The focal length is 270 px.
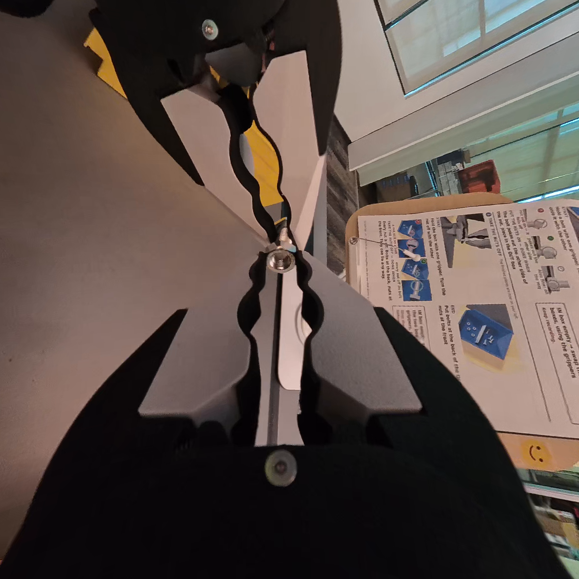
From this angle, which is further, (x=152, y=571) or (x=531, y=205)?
(x=531, y=205)

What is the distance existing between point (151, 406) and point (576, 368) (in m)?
0.417

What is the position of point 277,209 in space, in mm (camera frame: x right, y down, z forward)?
(-23, -153, 505)

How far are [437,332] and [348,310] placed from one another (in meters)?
0.306

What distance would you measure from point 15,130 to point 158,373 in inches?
10.87

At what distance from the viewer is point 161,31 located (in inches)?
3.74

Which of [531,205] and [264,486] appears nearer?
[264,486]

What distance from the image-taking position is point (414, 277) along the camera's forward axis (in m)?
0.378

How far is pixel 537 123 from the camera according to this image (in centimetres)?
320.7

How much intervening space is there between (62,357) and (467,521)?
272 mm

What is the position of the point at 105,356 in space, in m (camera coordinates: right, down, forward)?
(-0.164, 0.058, 0.243)

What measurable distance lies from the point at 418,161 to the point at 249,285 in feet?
12.310

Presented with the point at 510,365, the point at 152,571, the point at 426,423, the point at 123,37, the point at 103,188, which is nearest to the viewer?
the point at 152,571

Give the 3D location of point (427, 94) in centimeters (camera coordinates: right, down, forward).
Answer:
(144.1, -205.5, 280.3)

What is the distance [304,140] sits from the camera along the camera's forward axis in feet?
0.399

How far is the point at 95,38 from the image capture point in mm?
229

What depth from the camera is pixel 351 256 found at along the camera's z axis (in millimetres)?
393

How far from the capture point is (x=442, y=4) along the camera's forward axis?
216.4 cm

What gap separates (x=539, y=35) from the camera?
230.6cm

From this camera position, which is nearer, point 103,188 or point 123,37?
point 123,37

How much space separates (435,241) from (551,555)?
0.394 m

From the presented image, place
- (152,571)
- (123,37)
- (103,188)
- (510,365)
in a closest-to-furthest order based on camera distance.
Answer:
(152,571) → (123,37) → (103,188) → (510,365)

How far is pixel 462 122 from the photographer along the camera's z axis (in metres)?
2.648
